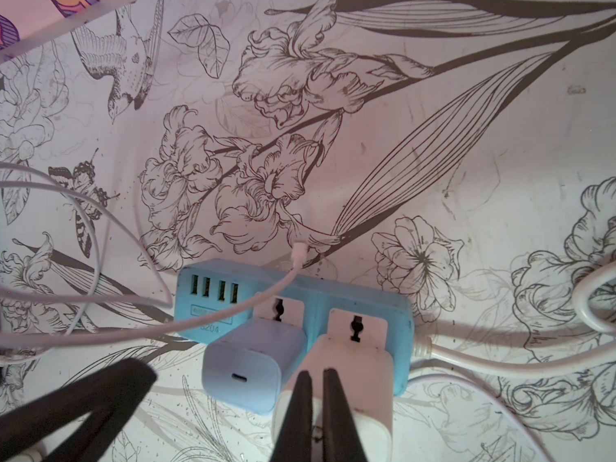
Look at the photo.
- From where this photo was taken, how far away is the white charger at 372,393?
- about 11.8 centimetres
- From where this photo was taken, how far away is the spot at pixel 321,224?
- about 19.7 centimetres
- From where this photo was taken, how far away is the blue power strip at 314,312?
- about 16.7 centimetres
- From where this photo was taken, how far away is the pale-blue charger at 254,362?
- about 13.4 centimetres
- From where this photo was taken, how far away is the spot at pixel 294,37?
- about 20.4 centimetres
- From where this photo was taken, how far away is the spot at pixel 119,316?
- about 25.5 centimetres
